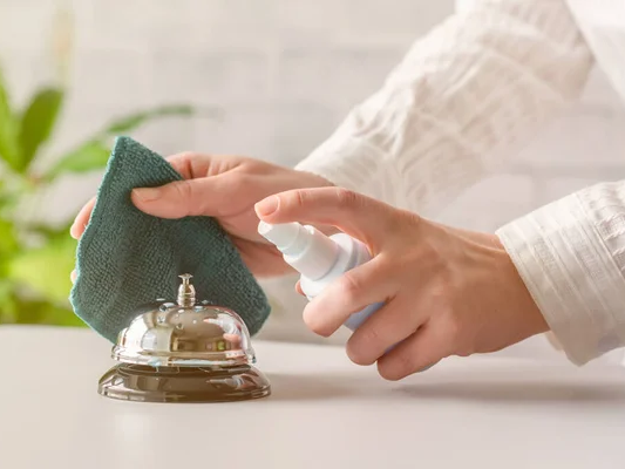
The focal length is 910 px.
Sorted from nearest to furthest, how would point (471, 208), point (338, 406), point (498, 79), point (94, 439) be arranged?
point (94, 439) < point (338, 406) < point (498, 79) < point (471, 208)

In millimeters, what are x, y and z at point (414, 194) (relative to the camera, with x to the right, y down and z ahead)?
(119, -47, 1062)

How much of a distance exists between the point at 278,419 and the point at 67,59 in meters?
1.45

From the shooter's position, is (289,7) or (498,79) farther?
(289,7)

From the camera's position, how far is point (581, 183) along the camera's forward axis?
58.3 inches

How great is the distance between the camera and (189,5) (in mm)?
1738

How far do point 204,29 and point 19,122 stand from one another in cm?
39

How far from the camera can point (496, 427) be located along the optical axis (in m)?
0.54

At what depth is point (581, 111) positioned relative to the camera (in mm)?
1479

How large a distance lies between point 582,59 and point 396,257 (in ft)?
2.15

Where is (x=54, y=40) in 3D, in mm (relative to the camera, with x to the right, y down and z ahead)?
(-527, -397, 1846)

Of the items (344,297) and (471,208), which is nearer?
(344,297)

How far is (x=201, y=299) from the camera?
2.55 ft

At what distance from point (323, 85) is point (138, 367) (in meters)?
1.09

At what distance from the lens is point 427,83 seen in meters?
1.08

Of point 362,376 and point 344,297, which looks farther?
point 362,376

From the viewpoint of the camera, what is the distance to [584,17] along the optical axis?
1.11 m

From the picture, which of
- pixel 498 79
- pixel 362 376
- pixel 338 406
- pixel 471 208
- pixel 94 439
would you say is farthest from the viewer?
pixel 471 208

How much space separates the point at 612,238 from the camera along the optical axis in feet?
2.29

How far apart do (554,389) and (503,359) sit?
20 centimetres

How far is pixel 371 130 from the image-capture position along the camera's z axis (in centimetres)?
103

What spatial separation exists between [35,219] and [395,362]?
134 centimetres

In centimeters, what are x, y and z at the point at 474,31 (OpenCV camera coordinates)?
(20, -25, 112)
